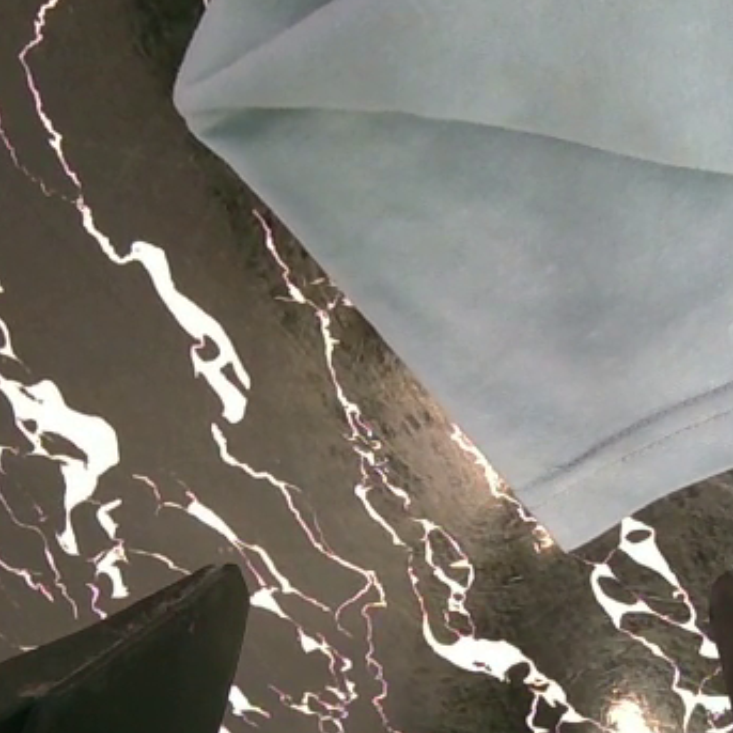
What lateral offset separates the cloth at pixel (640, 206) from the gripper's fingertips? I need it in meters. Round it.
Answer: right 0.04 meters
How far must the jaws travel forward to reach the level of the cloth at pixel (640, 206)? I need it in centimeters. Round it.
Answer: approximately 9 centimeters
